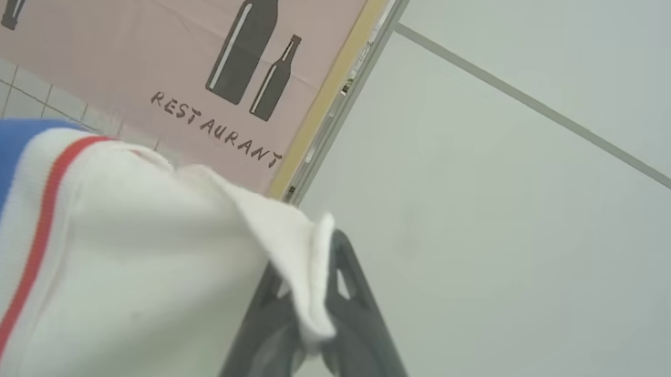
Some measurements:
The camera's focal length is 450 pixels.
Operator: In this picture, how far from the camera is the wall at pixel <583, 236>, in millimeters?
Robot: 759 millimeters
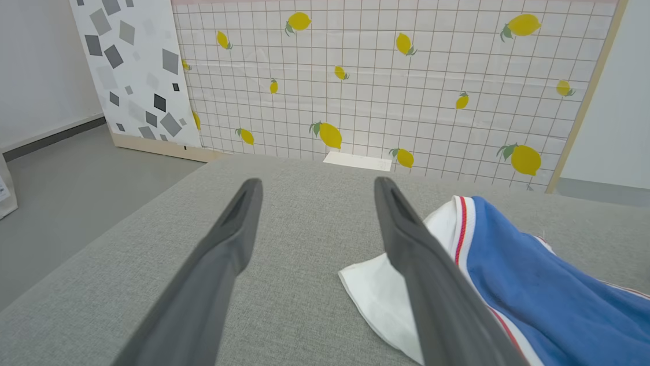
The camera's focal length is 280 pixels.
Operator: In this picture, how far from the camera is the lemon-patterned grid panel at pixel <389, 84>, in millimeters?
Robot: 838 millimeters
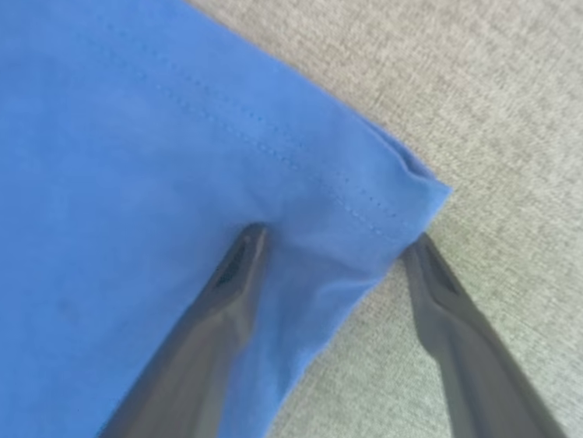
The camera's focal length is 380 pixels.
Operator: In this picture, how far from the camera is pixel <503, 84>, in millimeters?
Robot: 98 millimeters
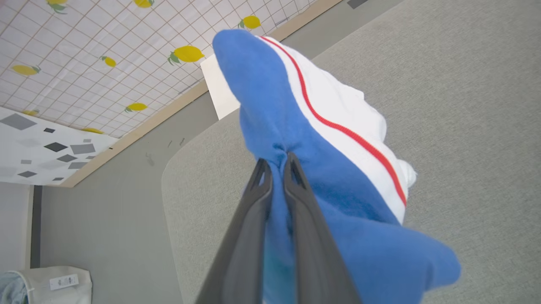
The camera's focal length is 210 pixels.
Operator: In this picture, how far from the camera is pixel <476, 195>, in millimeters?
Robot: 226 millimeters
